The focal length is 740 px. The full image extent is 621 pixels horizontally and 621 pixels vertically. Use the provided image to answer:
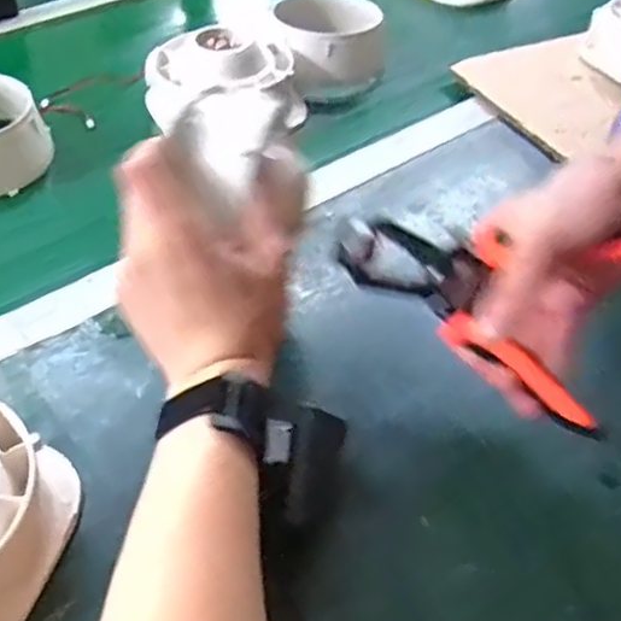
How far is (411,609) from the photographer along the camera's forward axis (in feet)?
1.228

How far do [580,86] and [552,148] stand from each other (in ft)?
0.382

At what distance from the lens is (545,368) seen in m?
0.422

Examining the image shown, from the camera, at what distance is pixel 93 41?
1314mm

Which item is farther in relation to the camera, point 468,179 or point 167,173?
point 468,179

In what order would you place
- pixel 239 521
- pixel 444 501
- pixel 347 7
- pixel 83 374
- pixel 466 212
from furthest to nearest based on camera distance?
pixel 347 7, pixel 466 212, pixel 83 374, pixel 444 501, pixel 239 521

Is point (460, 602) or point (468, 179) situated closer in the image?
point (460, 602)

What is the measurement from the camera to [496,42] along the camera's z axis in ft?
2.995

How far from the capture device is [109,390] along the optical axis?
0.462 metres

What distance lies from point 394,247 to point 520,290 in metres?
0.084

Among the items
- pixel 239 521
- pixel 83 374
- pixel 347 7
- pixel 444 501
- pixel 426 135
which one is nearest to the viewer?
pixel 239 521

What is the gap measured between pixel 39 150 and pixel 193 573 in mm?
442

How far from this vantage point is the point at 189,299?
383mm

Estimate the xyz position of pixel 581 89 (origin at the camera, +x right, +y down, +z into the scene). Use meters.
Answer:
(0.265, -0.216, 0.735)

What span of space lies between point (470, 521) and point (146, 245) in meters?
0.230

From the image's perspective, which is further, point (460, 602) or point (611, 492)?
point (611, 492)

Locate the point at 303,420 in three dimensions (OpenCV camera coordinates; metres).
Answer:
(-0.004, 0.058, 0.397)

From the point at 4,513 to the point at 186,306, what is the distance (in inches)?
5.22

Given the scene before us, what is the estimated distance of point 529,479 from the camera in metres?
0.425

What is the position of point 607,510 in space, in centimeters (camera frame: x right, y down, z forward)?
(16.4, 11.1, 41.7)

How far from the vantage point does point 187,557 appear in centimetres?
30.5

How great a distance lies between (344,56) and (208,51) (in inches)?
5.60

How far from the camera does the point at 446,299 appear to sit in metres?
0.425
